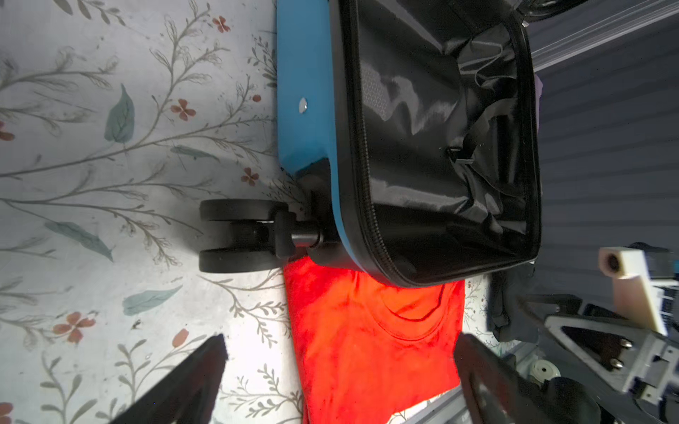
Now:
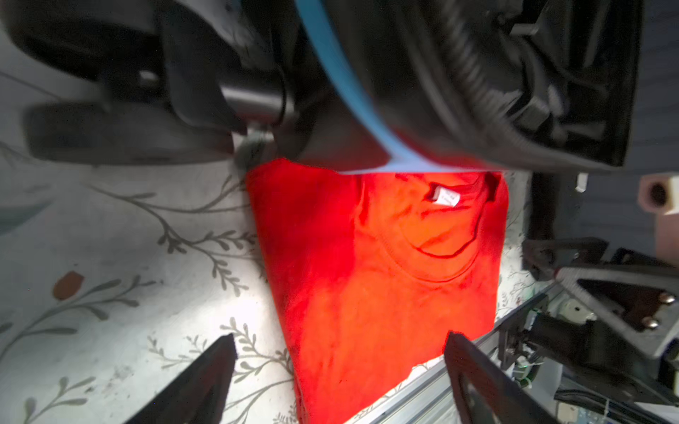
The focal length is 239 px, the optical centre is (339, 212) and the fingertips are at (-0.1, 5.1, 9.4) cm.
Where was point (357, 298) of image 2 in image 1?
[350, 351]
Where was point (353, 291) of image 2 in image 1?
[347, 346]
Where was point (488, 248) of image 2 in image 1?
[451, 314]
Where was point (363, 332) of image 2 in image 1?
[354, 379]
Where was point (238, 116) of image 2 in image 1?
[296, 246]
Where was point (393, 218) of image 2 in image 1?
[376, 291]
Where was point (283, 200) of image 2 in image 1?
[306, 282]
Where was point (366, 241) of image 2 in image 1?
[357, 308]
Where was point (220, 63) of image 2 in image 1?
[292, 225]
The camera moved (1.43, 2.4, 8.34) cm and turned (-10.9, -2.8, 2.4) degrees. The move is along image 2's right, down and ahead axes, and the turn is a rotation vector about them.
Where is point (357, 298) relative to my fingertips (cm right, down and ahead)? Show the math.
Match in image 1: (350, 351)
Lens distortion: small
Without the rotation = (350, 351) rotated by (10.9, 2.8, -2.4) degrees = (365, 295)
Parallax in x = 365 - 357 = 8 px, too small to triangulate
Depth ≈ 16.3 cm
Right of the camera ≈ 1.2 cm
Down from the camera ≈ 5.5 cm
Offset = (right, down, depth) - fingertips = (1.2, 5.5, 16.3) - (-0.1, 5.1, 9.4) = (1.3, 0.4, 6.9) cm
Between the fingers? no
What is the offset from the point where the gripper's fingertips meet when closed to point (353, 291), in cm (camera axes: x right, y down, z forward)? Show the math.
Match in image 1: (347, 346)
Lens distortion: small, but non-square pixels can throw off triangulation
Depth ≈ 16.1 cm
Right of the camera ≈ 0.9 cm
Down from the camera ≈ 5.0 cm
Offset = (right, down, depth) - fingertips = (0.9, 5.0, 16.1) - (-0.1, 5.1, 9.4) = (1.0, -0.1, 6.7) cm
Between the fingers? no
